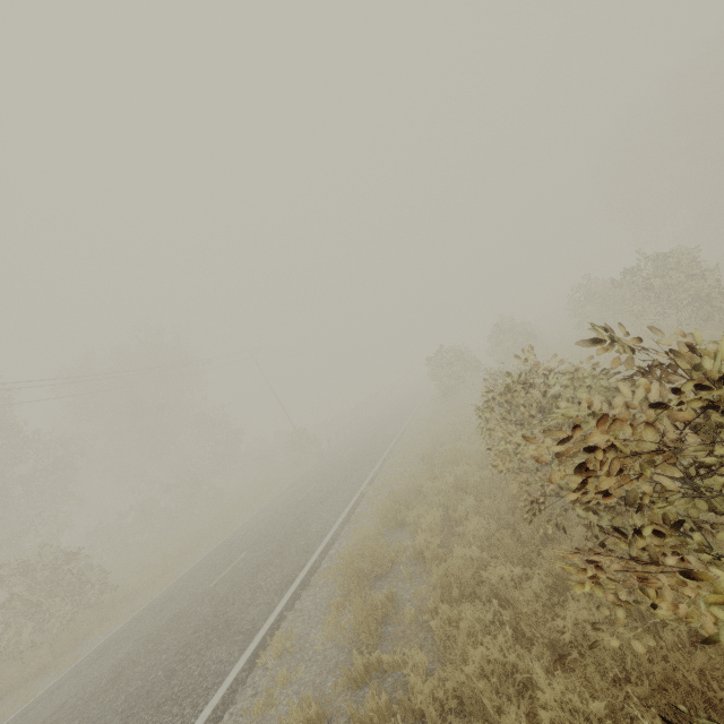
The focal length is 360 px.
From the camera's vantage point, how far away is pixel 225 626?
306 inches

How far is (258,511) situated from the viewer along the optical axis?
18.1 metres

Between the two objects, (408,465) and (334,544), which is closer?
(334,544)

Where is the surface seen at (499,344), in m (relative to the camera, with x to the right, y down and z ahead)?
(8.48, -1.08, 22.34)

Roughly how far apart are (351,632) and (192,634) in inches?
174

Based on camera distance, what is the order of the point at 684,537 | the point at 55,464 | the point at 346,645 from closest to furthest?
the point at 684,537 < the point at 346,645 < the point at 55,464

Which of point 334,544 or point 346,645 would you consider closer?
point 346,645

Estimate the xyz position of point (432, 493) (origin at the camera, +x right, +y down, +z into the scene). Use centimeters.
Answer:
(182, 338, 930)

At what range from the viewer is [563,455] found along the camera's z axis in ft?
7.43

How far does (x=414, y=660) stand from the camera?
4551mm

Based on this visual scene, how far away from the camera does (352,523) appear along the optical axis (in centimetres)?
1085

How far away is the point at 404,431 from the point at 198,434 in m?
21.9

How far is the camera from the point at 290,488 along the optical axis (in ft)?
65.9

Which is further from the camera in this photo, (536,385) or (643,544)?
(536,385)

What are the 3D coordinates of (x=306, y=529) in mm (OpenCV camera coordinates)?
(-1790, 5369, 11570)

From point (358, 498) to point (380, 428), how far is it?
13.4 meters

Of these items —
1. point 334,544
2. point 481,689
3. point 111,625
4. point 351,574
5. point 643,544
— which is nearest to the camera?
point 643,544

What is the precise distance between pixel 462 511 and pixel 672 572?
214 inches

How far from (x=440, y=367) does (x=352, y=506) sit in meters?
11.7

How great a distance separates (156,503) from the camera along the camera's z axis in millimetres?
25984

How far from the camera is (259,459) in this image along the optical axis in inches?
1303

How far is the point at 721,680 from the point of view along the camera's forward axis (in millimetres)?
3098

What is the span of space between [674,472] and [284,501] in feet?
55.5
